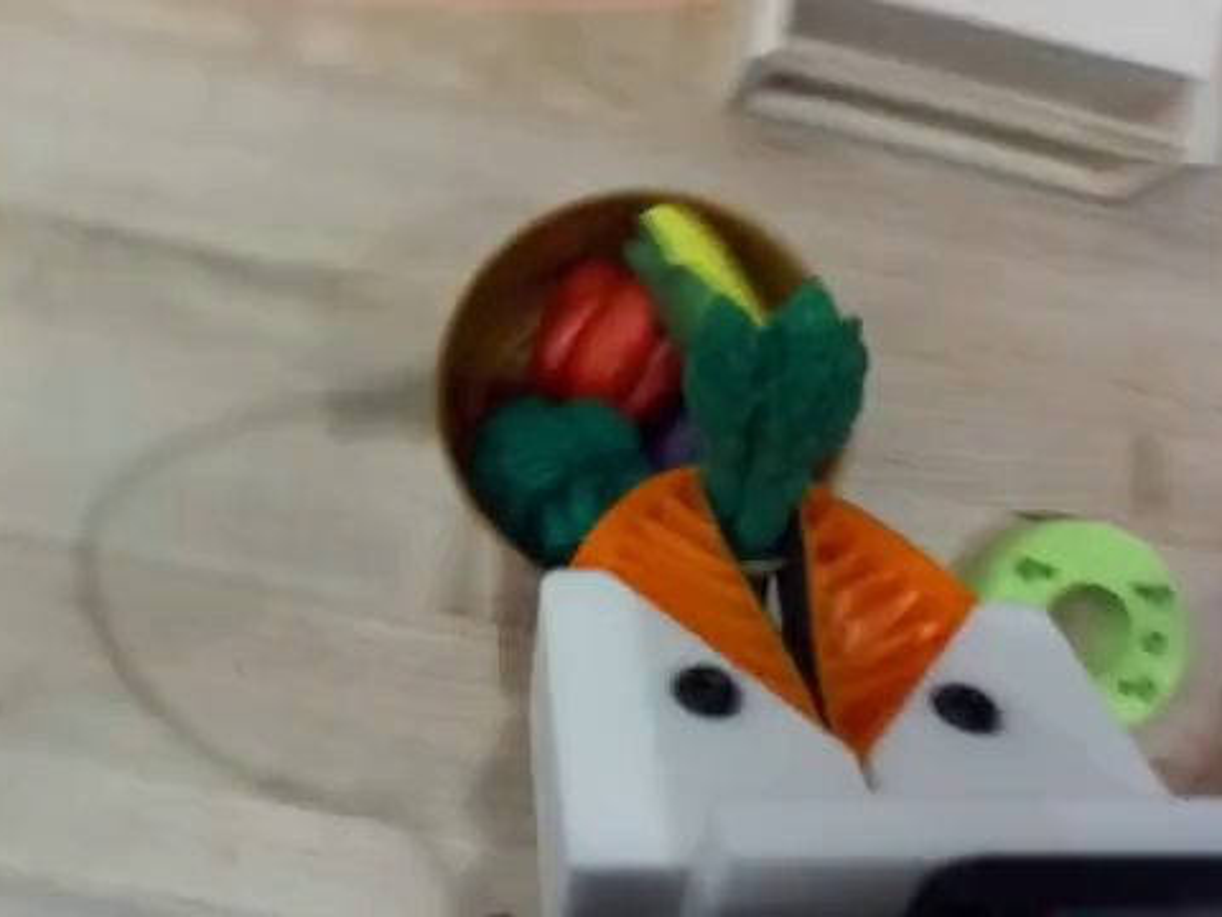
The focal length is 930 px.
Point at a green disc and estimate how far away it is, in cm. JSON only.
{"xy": [1073, 569], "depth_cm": 38.0}
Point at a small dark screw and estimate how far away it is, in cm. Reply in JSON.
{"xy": [706, 689], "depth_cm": 11.5}
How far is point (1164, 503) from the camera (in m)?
0.404
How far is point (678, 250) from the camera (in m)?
0.301
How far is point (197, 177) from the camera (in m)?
0.399
